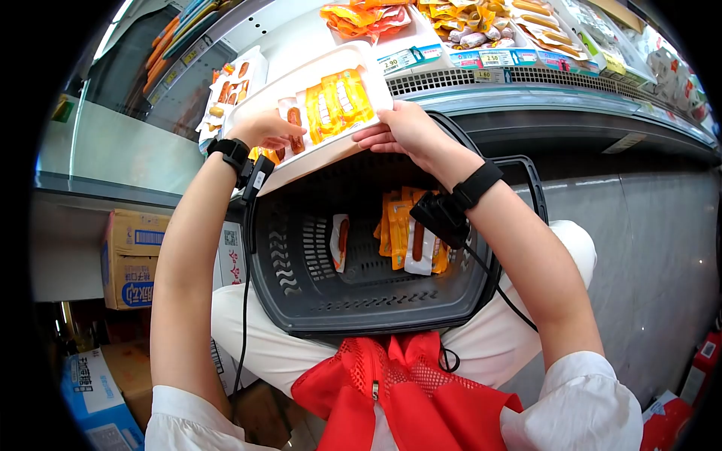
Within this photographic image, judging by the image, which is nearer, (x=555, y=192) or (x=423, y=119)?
(x=423, y=119)

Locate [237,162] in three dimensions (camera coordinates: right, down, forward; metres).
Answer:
(-0.176, -0.097, 0.230)

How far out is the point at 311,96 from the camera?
359 millimetres

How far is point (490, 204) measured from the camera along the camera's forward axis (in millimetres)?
201

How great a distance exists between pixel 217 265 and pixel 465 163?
0.637 metres

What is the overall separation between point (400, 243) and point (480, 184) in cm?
44.9

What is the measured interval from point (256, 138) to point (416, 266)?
0.491 meters

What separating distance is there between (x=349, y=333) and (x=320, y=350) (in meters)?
0.080

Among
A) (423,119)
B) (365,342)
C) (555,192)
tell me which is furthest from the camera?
(555,192)

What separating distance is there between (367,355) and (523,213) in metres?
0.293

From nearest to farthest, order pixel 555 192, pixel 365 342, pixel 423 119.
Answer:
pixel 423 119 → pixel 365 342 → pixel 555 192

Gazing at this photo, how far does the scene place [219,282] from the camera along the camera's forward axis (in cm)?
51.6

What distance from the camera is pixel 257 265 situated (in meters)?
0.457

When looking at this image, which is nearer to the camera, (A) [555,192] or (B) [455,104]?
(B) [455,104]

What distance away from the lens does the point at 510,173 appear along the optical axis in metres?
0.602

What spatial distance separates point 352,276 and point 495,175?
0.607 metres

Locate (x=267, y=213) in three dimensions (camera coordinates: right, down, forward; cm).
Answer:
(-27.8, -7.0, 51.0)

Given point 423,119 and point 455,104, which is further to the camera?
point 455,104

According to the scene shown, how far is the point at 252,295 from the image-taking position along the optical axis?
42.9 centimetres

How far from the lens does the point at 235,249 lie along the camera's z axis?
613mm

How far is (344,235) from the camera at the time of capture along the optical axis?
742 mm

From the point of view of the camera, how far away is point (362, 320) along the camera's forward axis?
0.397 meters

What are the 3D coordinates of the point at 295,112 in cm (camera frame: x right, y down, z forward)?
(-16.9, -25.0, 37.6)
